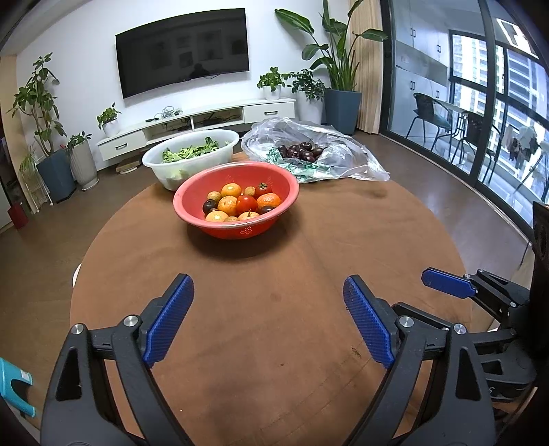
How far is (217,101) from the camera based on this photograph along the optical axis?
1945mm

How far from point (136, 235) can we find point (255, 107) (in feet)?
6.072

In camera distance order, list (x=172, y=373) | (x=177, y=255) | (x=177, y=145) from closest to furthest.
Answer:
(x=172, y=373), (x=177, y=255), (x=177, y=145)

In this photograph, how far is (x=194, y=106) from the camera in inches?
74.54

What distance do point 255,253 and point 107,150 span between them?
2.132 m

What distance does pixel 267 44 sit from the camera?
66.24 inches

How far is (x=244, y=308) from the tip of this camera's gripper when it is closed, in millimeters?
117

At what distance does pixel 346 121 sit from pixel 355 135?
31.5cm

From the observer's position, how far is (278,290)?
241 mm

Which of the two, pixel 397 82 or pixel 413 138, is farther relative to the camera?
pixel 413 138

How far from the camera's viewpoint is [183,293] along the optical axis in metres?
0.100

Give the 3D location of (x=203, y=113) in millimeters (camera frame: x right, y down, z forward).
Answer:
(-598, -987, 1727)

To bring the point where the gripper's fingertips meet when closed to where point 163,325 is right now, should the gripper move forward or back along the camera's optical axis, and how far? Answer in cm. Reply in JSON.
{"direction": "back", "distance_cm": 5.6}

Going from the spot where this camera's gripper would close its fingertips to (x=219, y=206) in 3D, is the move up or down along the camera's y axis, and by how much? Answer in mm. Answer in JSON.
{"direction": "up", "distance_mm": 58}

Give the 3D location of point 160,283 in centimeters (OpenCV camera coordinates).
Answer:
(-14.5, 8.6, 25.1)

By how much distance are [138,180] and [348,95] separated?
2247 mm

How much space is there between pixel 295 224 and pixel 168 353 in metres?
0.258

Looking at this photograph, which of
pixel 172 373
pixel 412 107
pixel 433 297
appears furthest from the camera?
pixel 412 107

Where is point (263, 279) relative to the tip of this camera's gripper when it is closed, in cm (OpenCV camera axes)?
(-0.5, 3.9, 12.5)

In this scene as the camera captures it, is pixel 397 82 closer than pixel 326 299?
No

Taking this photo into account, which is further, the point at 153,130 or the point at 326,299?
the point at 153,130

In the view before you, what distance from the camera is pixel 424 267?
9.48 inches

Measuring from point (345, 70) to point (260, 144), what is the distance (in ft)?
6.938

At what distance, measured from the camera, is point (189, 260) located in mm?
284

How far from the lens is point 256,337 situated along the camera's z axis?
0.195 metres

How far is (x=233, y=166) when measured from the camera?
0.396 m

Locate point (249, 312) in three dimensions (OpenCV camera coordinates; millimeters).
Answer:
(-20, 102, 220)
